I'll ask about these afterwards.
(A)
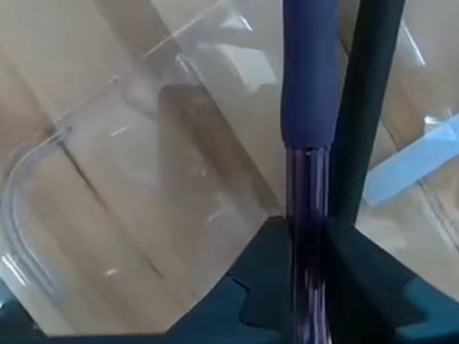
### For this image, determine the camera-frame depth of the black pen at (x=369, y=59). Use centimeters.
10.8 cm

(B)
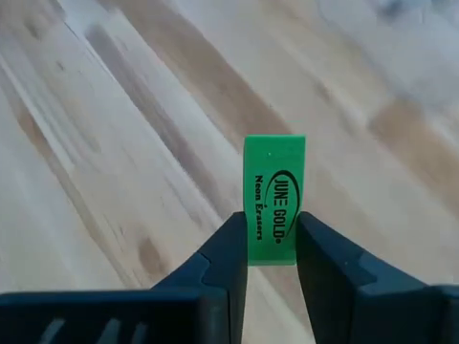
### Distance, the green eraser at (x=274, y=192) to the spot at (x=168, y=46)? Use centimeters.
24.0 cm

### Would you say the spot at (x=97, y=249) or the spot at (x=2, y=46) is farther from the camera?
the spot at (x=2, y=46)

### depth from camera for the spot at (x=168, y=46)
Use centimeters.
29.3 cm

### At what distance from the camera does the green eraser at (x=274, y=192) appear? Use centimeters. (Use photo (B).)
9.9 cm

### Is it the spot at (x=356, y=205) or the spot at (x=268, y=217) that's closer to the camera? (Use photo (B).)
the spot at (x=268, y=217)

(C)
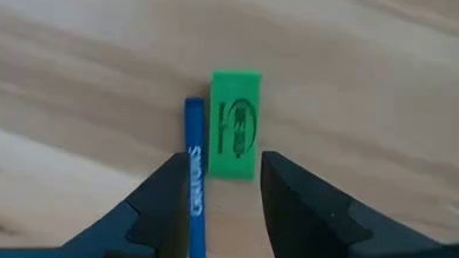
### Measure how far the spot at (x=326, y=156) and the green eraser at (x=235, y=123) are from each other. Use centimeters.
4.3 cm

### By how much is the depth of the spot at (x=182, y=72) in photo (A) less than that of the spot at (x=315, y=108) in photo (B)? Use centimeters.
12.2 cm

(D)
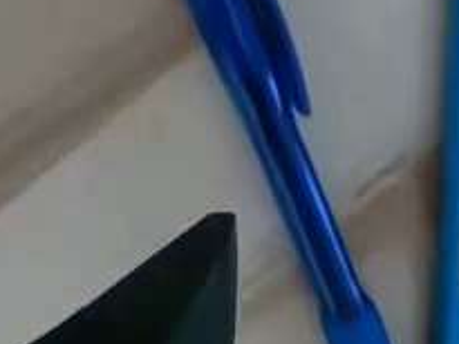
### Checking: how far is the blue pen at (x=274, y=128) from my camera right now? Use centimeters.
13.7 cm

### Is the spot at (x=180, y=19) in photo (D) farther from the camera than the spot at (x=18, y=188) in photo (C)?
nope

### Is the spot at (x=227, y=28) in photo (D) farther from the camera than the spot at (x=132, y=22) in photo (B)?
nope

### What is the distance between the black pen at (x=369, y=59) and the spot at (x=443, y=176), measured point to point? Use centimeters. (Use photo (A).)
3.9 cm

